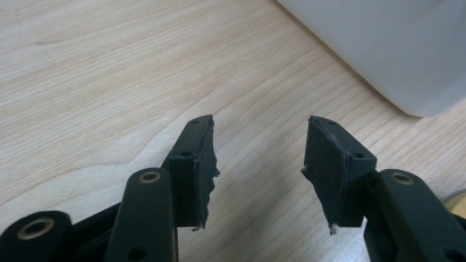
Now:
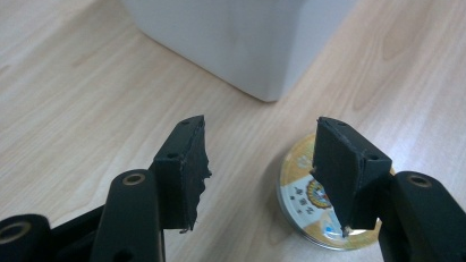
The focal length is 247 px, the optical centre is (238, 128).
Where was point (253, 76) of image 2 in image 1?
[426, 67]
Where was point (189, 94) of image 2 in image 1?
[298, 71]
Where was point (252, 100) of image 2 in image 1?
[383, 106]
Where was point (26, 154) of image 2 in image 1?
[78, 75]
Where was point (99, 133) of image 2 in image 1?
[170, 79]
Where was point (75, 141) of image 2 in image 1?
[138, 79]
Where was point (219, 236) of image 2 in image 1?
out of view
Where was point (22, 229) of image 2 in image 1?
on the gripper
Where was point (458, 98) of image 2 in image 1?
out of view
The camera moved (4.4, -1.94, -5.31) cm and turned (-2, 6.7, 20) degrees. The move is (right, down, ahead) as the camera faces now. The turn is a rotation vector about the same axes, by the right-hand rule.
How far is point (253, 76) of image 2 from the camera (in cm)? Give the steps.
Same point in image 1: (426, 67)
Lens distortion: small
Without the rotation = (426, 67) rotated by (2, -6.7, -20) degrees = (356, 10)
Disparity in x = 356 - 253 = 103 px
Pixels from centre = 356 - 238 = 118 px
Depth = (focal length * move right - pixels from centre * move ahead) / disparity = (247 * 4.4 - 118 * (-5.31)) / 103 = (1086.8 - (-626.58)) / 103 = 1713.38 / 103 = 16.6 cm
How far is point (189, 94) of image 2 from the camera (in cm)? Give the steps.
Same point in image 1: (298, 71)
Lens distortion: small
Without the rotation = (298, 71) rotated by (2, -6.7, -20) degrees = (245, 51)
Disparity in x = 245 - 189 = 56 px
Pixels from centre = 245 - 238 = 7 px
Depth = (focal length * move right - pixels from centre * move ahead) / disparity = (247 * 4.4 - 7 * (-5.31)) / 56 = (1086.8 - (-37.17)) / 56 = 1123.97 / 56 = 20.1 cm
